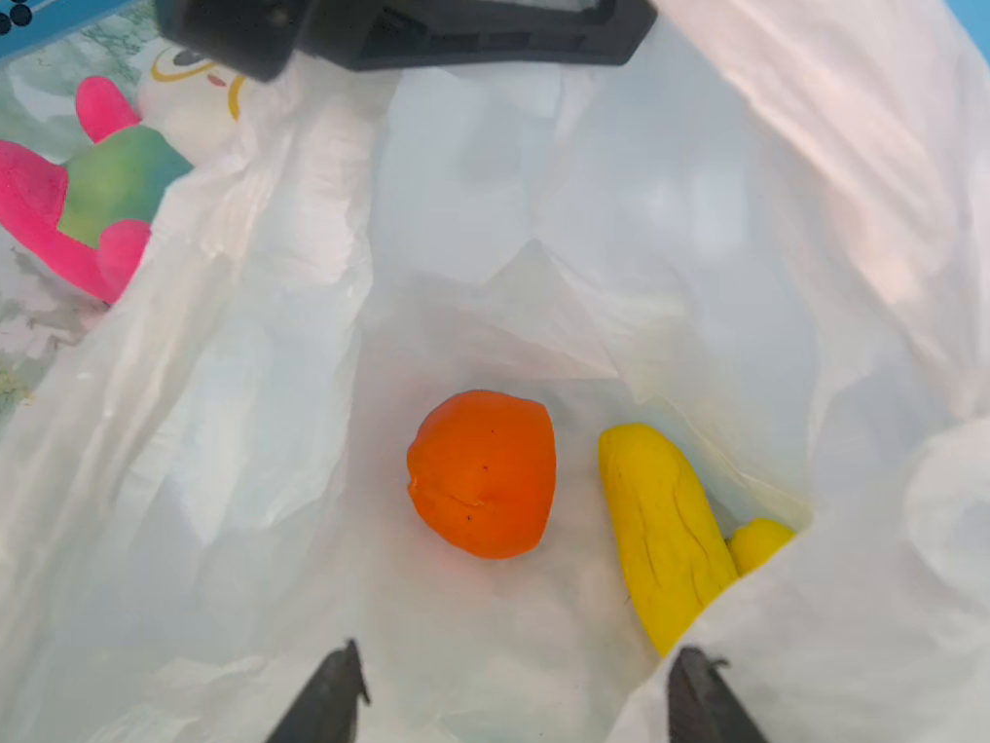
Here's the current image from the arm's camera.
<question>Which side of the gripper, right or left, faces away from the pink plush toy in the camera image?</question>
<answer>right</answer>
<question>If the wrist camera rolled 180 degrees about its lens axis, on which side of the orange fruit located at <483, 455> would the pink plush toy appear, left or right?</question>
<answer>right</answer>
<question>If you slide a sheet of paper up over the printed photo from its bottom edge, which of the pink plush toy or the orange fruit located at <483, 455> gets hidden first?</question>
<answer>the orange fruit</answer>
